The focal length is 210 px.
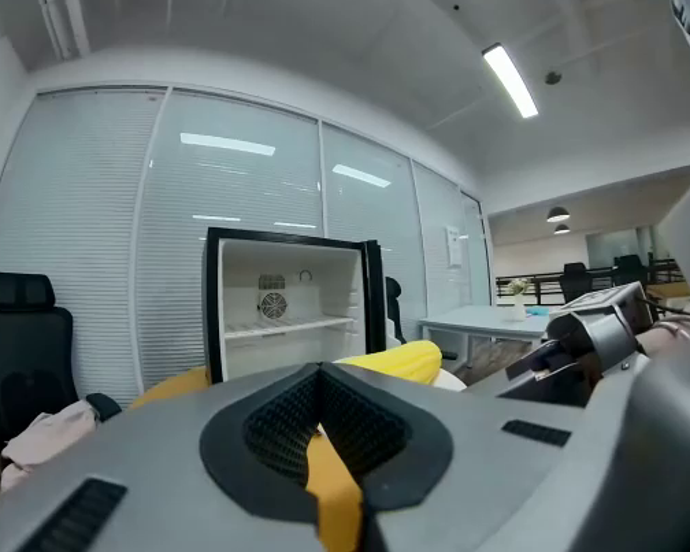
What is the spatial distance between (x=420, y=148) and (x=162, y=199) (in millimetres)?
2579

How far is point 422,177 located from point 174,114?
2.259 m

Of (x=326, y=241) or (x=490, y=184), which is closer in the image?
(x=326, y=241)

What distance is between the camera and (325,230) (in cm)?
129.1

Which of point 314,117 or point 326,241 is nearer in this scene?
point 326,241

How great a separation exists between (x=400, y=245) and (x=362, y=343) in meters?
1.311

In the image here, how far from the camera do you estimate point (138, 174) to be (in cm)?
66.9

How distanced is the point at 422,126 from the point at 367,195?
1751mm

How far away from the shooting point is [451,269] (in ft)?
7.348

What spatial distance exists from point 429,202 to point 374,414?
2.357 metres

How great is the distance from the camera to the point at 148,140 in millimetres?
683

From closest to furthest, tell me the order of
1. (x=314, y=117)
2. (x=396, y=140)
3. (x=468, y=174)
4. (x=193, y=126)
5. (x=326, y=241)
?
(x=326, y=241)
(x=193, y=126)
(x=314, y=117)
(x=396, y=140)
(x=468, y=174)

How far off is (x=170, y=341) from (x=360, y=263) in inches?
37.13

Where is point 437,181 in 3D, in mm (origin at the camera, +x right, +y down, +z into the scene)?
(1132, -1116, 2273)

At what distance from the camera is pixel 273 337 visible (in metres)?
0.599

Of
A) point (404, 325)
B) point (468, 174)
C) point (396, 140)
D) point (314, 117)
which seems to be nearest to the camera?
point (314, 117)

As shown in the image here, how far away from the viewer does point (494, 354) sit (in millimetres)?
2568

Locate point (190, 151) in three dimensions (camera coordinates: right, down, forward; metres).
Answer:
(-0.827, -0.684, 0.829)

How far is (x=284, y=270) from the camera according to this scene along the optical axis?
0.637m

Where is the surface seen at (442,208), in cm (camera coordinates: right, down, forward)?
(115.7, -76.9, 226.8)

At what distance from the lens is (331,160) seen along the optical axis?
137.7cm

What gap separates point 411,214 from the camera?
1866 millimetres
